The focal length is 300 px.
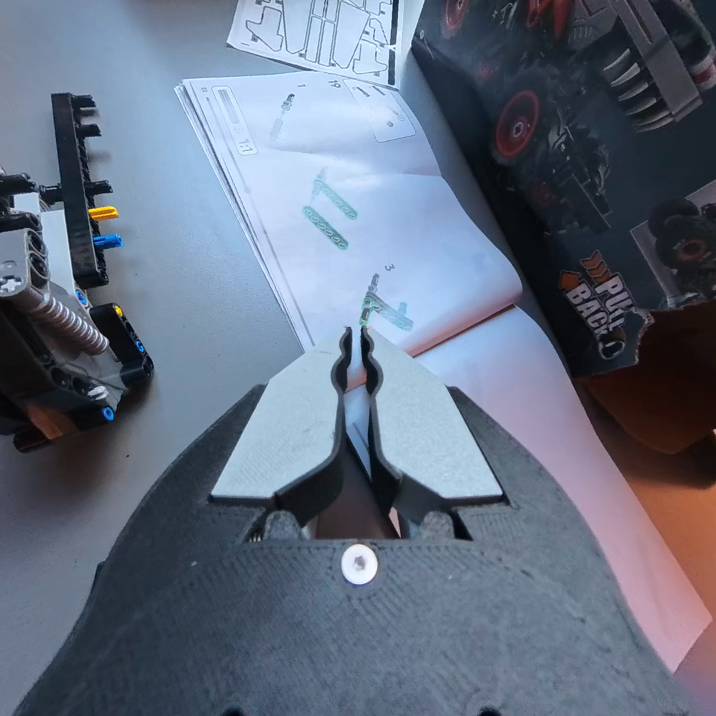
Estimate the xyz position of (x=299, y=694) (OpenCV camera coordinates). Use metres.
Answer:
(-0.007, 0.042, 0.038)

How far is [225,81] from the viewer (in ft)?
0.577

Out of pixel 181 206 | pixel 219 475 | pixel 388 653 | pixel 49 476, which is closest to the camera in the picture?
pixel 388 653

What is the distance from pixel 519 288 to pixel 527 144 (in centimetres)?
7.6

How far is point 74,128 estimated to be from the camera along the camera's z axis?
0.453ft

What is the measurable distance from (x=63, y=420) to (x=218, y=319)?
67mm

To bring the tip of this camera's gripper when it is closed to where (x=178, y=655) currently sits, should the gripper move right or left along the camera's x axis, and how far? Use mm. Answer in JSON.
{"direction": "left", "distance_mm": 24}

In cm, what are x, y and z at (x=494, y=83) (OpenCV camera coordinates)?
(7.7, -15.4, 16.9)

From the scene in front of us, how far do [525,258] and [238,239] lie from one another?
16.7 cm

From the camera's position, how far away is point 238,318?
0.476 feet

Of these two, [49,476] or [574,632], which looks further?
[49,476]

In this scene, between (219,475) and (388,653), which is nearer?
(388,653)

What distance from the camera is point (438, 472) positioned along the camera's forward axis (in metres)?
0.069

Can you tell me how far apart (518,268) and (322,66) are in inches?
7.20

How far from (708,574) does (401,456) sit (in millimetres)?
226

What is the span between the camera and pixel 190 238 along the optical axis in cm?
15.0

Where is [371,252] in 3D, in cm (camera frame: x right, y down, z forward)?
(0.7, -5.9, 16.9)

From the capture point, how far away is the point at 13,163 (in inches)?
5.51

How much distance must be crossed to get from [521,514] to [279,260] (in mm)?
146

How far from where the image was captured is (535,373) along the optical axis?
16.8cm

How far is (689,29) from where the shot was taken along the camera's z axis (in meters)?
0.101

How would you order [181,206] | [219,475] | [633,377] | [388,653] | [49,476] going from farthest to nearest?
1. [633,377]
2. [181,206]
3. [49,476]
4. [219,475]
5. [388,653]

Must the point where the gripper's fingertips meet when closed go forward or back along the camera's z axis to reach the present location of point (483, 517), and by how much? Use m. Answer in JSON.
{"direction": "back", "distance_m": 0.092}

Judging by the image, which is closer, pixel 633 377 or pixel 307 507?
pixel 307 507

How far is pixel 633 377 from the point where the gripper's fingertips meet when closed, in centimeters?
16.7

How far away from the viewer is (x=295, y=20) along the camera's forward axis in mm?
201

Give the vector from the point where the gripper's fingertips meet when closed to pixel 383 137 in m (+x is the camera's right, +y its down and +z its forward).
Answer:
(0.016, -0.124, 0.036)
